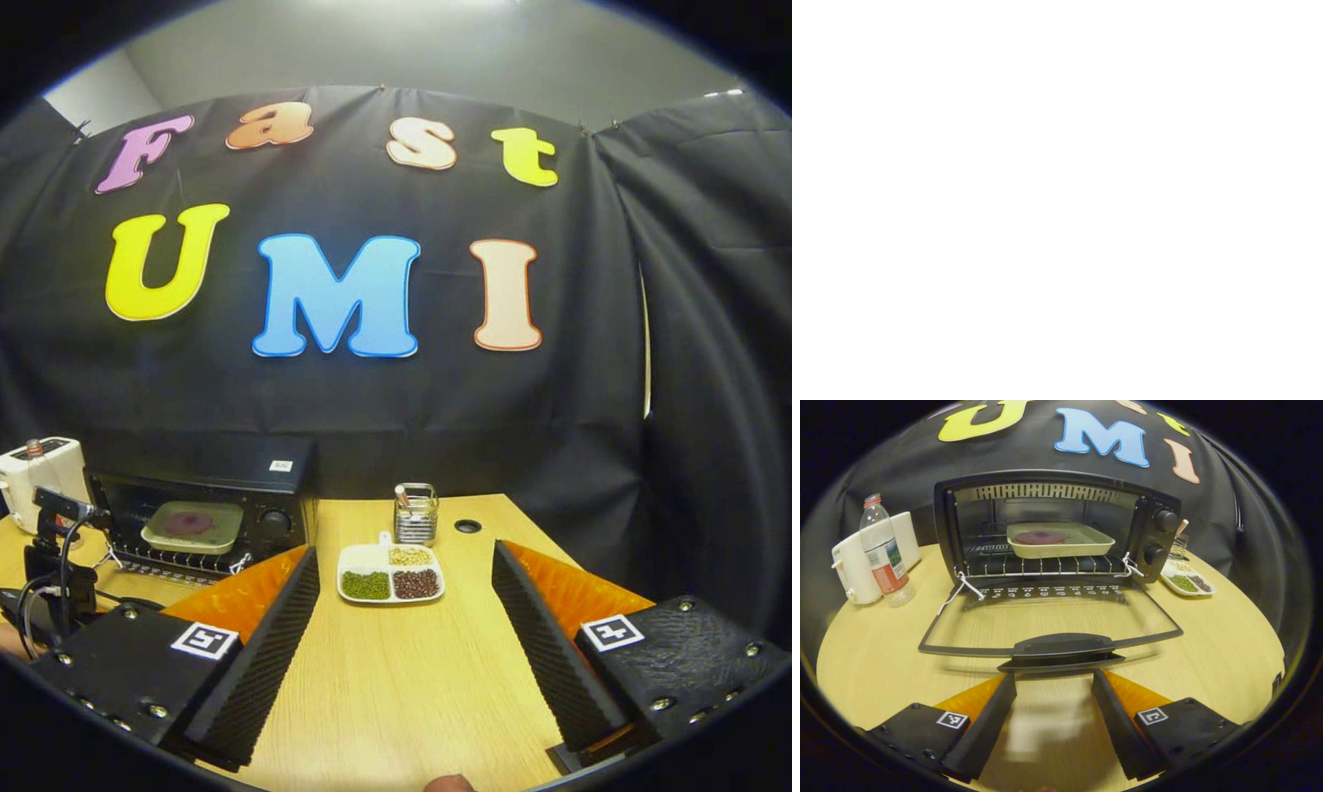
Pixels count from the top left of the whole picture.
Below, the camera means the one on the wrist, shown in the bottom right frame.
Of the black electric oven @ <1151, 530> and the spot at pixel <1106, 581>, the one nearer the lens is the black electric oven @ <1151, 530>.
The spot at pixel <968, 528> and the spot at pixel <1106, 581> sit about 23.7 centimetres from each other.
Looking through the camera, the spot at pixel <1091, 583> is about 27.0 centimetres away.
The spot at pixel <1015, 636> lies at roughly 19.3 centimetres from the camera.
Seen from the camera, of the spot at pixel <1057, 579> and the spot at pixel <1099, 651> the further one is the spot at pixel <1057, 579>.
The range from the camera to the spot at pixel <968, 528> is 22.5 centimetres.
